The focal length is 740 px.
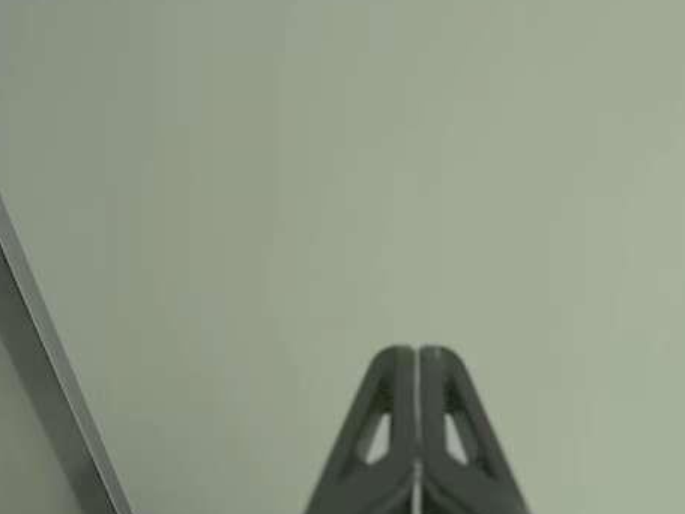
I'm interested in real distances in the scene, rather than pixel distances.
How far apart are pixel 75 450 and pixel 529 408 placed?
573 mm

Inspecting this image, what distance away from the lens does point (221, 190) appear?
0.651 m

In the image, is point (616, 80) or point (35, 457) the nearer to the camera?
point (616, 80)

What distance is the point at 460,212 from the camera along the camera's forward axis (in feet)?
2.053

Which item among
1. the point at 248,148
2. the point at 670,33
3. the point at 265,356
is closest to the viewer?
the point at 670,33

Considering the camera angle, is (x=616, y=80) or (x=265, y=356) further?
(x=265, y=356)

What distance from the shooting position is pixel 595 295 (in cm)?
64.2

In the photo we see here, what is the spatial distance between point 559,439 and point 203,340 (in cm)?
38.0

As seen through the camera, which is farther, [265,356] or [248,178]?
[265,356]

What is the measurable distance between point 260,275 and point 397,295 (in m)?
0.129

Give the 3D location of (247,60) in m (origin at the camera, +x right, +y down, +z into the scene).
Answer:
(-0.071, -0.152, 0.590)

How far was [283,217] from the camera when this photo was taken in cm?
65.5

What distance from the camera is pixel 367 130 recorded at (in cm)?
60.3

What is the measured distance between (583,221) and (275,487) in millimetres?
466

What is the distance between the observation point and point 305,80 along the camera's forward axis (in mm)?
591

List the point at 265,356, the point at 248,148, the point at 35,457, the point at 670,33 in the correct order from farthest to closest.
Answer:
the point at 35,457, the point at 265,356, the point at 248,148, the point at 670,33

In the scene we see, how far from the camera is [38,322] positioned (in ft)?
2.486

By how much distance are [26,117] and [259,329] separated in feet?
0.899

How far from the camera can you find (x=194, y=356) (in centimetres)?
75.1

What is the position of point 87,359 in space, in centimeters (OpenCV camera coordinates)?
(-26.3, 10.8, 77.4)

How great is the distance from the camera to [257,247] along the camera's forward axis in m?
0.675

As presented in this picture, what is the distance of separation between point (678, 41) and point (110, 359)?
1.973 feet

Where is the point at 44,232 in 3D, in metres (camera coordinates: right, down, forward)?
(-0.275, -0.022, 0.702)
